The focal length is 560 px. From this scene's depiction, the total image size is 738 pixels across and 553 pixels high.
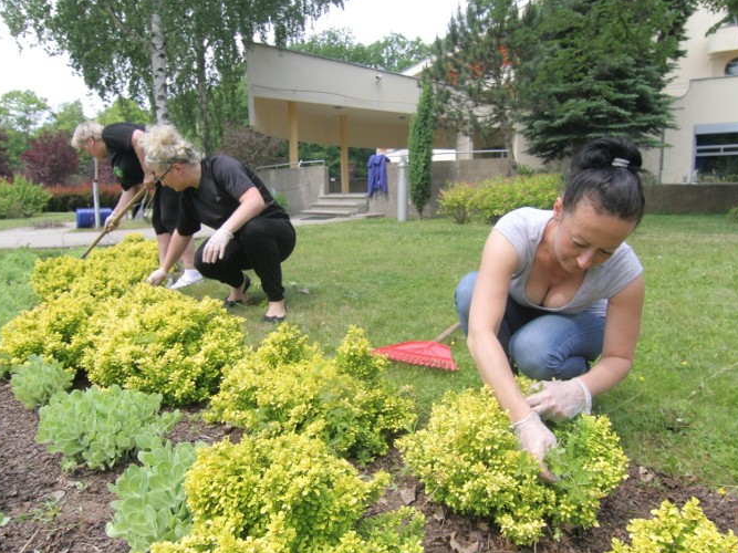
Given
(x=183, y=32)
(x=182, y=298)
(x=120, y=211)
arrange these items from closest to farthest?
(x=182, y=298) < (x=120, y=211) < (x=183, y=32)

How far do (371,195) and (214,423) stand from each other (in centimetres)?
1318

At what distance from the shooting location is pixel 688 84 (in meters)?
19.9

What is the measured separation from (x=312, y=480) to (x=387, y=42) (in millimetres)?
64151

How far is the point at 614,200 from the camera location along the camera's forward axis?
163 centimetres

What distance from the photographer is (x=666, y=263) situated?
6.20m

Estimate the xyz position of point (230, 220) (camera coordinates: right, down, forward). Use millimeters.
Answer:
(-892, -361, 3603)

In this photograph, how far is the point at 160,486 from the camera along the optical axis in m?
1.53

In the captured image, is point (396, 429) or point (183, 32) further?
point (183, 32)

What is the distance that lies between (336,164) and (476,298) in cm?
4858

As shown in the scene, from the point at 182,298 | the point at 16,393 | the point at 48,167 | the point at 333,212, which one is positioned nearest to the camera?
the point at 16,393

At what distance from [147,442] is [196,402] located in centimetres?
75

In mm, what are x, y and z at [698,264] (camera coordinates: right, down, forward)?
(3635, -128, 6123)

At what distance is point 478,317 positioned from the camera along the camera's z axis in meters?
1.84

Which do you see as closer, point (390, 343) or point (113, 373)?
point (113, 373)

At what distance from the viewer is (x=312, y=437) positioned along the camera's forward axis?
1.84 metres

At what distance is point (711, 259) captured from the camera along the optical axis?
649 centimetres

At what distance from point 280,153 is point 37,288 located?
19.6m

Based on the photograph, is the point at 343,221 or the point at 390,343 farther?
the point at 343,221

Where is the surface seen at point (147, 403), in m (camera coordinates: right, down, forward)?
(-0.84, 0.48, 2.12)

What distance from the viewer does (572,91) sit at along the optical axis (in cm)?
1287

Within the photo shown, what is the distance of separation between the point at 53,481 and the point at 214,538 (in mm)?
980

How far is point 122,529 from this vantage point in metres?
1.46
